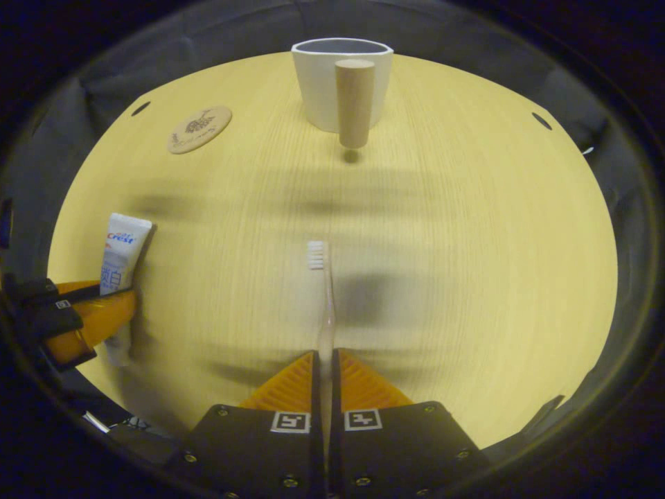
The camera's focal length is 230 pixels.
In this photo, of the toothbrush near 327,323 and the spot at 303,125, the more distant one is the spot at 303,125.
Judging by eye, the desktop near 469,242 is 0.154 meters from the camera.
The spot at 202,408 sits 0.125 meters from the camera.
In this photo, of the spot at 452,405 and the spot at 212,168, the one closer to the camera is the spot at 452,405.
From where the picture was taken, the spot at 217,255 is about 0.160 meters away.
The camera sees the spot at 163,276 at a depth of 0.157 meters.
The distance from the camera to the spot at 456,297 is 0.144 meters.
